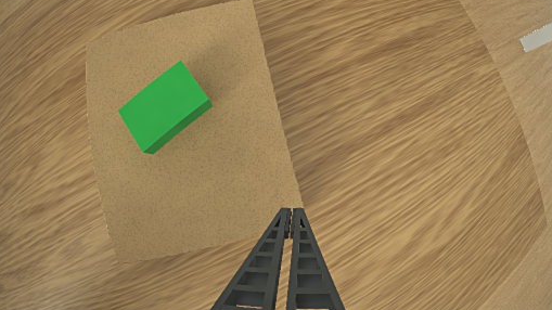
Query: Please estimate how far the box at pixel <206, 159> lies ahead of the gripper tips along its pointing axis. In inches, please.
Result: 0.6 inches
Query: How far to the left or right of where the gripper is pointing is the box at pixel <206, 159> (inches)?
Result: Left by 2.3 inches
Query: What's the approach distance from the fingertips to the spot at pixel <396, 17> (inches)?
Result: 5.2 inches
